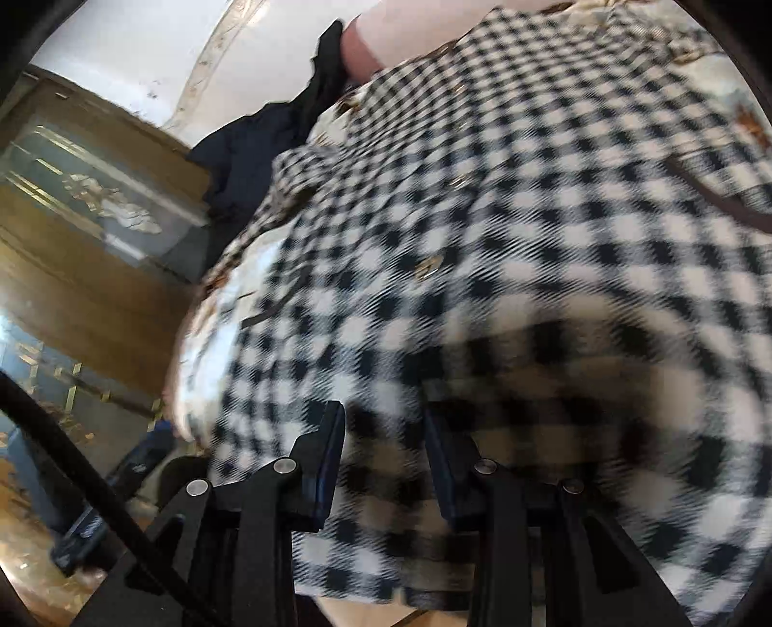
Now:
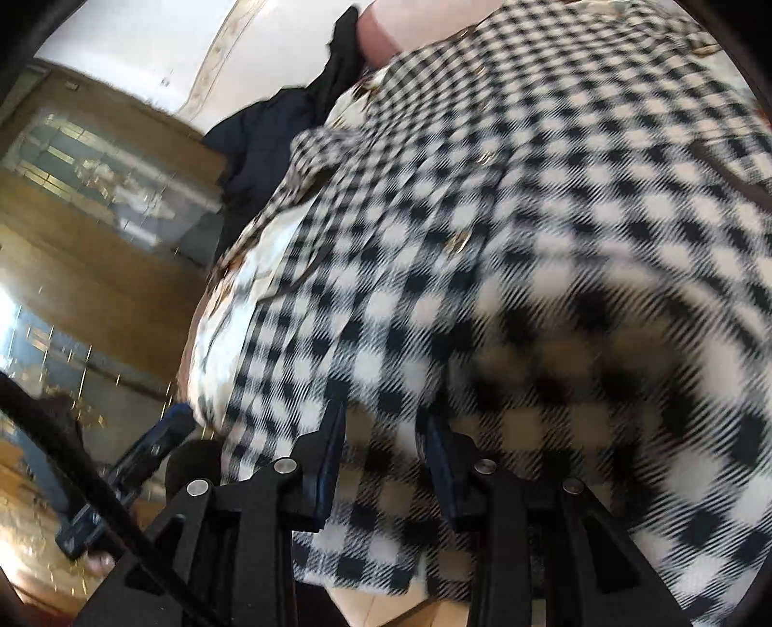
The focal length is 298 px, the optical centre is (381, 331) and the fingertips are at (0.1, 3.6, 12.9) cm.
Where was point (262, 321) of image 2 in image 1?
[246, 342]
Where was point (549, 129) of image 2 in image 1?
[523, 150]
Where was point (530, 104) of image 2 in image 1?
[506, 123]
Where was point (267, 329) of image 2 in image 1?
[251, 349]
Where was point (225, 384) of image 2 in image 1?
[211, 403]
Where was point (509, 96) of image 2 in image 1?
[485, 115]
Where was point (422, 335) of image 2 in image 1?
[394, 358]
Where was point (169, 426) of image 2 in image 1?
[152, 445]
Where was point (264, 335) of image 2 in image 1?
[248, 355]
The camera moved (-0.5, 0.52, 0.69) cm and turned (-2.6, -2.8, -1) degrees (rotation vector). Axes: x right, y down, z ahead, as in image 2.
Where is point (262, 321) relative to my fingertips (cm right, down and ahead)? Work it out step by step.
In image 1: (246, 342)
Lens distortion: small
Corrected for the turn = (246, 342) rotated by (2.6, 2.8, 1) degrees = (263, 326)
Shift in y = 326 - 321 = 5 px, too small to triangulate
Depth: about 25.1 cm
Right of the camera: about -10.6 cm
Down from the camera: about -0.8 cm
Offset = (right, down, depth) - fingertips = (-10.6, -0.8, 25.1) - (0.1, 3.6, 12.9) = (-10.7, -4.4, 12.2) cm
Would closing now pinch that exact spot? no
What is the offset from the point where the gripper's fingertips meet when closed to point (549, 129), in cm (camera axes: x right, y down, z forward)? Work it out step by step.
In image 1: (523, 150)
Lens distortion: too large to triangulate
Depth: about 12.0 cm
Right of the camera: about 9.7 cm
Down from the camera: about -11.5 cm
Offset = (right, down, depth) - fingertips = (9.7, -11.5, 12.0) - (0.1, 3.6, 12.9) = (9.6, -15.1, -0.9) cm
Would closing now pinch that exact spot? no
